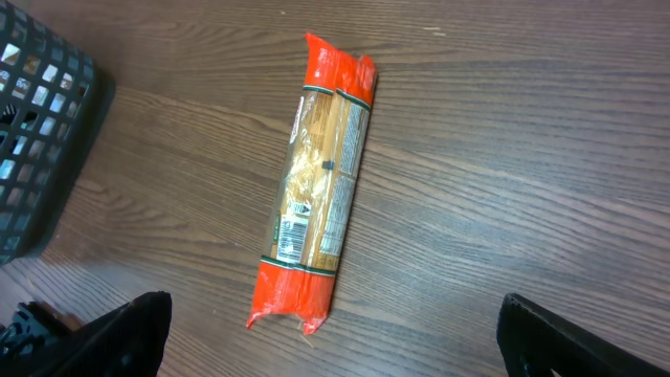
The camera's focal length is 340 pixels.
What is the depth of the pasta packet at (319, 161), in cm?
34.4
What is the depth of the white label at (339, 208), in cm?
34.8
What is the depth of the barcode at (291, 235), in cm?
31.8
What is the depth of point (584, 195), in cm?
29.5
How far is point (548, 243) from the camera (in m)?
0.297
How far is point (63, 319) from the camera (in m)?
0.499
